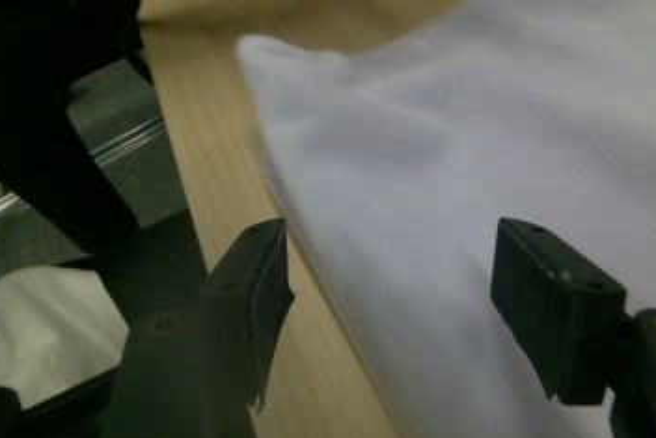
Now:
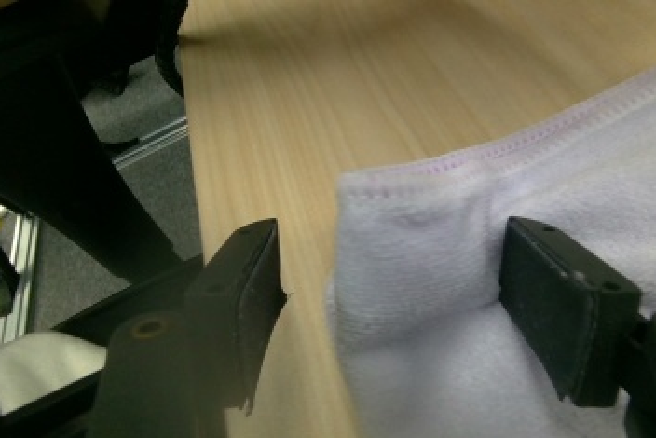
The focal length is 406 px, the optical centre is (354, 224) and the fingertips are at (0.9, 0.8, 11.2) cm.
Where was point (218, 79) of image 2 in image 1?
[178, 53]
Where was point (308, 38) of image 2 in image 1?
[247, 17]
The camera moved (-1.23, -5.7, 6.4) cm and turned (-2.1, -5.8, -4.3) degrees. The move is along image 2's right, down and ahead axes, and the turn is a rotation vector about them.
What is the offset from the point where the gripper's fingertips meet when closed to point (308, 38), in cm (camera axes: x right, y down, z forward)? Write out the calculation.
Same point in image 1: (247, 17)
Lens distortion: small
Corrected for the turn = (247, 17) rotated by (2.1, 5.8, 4.3) degrees = (304, -4)
Parallax in y = -4 − 38 = -42 px
Pixels from centre = -4 − 224 = -228 px
Depth = (focal length × move down − pixels from centre × move ahead) ÷ parallax = (406 × (-5.7) − (-228) × 6.4) ÷ (-42) = (-2314.2 − (-1459.2)) ÷ (-42) = -855 ÷ (-42) = 20.4 cm
Right of the camera = (x − centre x) × depth ÷ focal length = (308 − 354) × 20.4 ÷ 406 = -2.3 cm
Down from the camera = (y − centre y) × depth ÷ focal length = (38 − 224) × 20.4 ÷ 406 = -9.3 cm
From the fingertips = (right, down, depth) − fingertips = (-2.3, -9.3, 20.4) − (0.9, 0.8, 11.2) = (-3.2, -10.1, 9.2) cm
Is that point where the fingertips would close? no
